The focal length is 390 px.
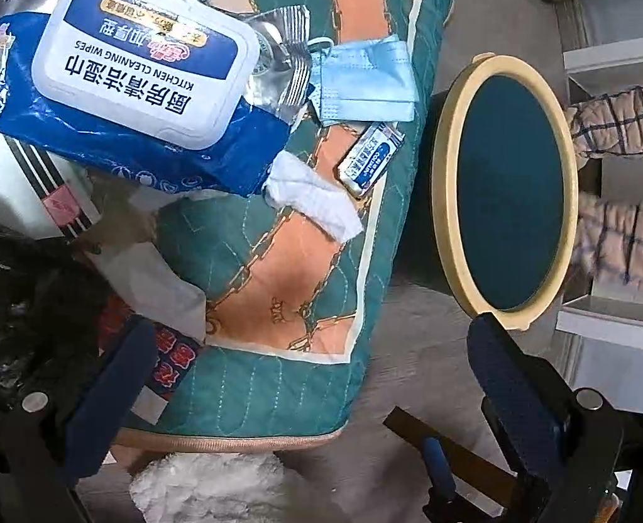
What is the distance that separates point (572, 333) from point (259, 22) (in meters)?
1.118

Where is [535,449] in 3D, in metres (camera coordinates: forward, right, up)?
(0.070, 0.048, -0.044)

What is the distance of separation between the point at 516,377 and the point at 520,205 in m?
0.431

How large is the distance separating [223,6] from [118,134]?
0.385 ft

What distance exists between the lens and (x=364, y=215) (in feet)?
0.894

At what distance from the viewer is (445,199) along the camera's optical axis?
0.884 ft

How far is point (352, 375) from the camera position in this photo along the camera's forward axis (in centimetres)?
29.0

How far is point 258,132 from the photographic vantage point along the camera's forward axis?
18.0 centimetres

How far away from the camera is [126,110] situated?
151 mm

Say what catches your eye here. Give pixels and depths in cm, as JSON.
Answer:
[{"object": "small blue-and-white packet", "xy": [371, 157], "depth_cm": 26.5}, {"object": "white tissue", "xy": [317, 198], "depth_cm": 24.8}, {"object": "light-blue face mask", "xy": [368, 85], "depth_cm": 23.7}]

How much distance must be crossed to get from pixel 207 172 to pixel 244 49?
6.3 centimetres

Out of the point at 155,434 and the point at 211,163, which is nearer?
the point at 211,163

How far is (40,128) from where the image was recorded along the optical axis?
0.139m

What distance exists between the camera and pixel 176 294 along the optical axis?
0.698ft

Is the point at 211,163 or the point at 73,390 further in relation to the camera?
the point at 211,163

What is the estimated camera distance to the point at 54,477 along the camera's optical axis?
4.9 centimetres

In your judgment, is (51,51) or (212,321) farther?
(212,321)

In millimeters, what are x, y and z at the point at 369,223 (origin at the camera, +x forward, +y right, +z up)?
(275, 35, 27)
